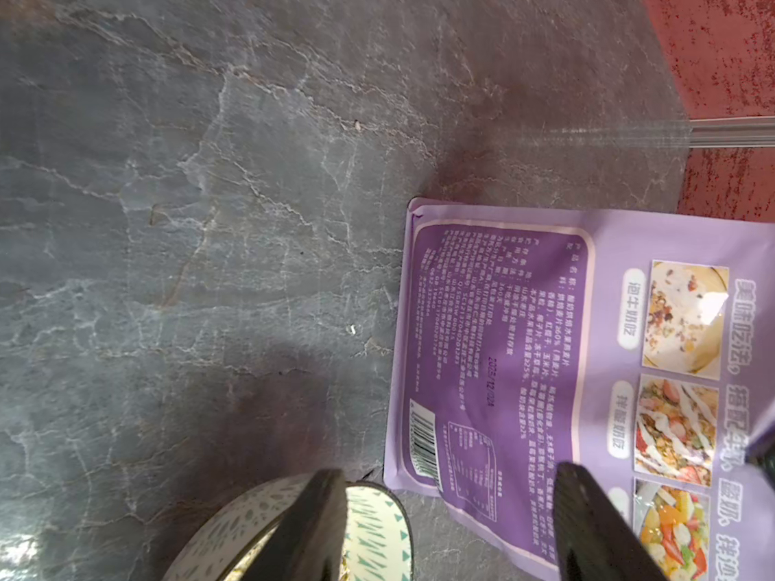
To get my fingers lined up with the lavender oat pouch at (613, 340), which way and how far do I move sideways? right by 7.1 cm
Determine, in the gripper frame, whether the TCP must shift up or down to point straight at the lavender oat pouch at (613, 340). down
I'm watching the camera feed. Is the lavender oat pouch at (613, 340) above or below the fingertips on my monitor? above
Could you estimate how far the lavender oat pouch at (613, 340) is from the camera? 20.1 cm
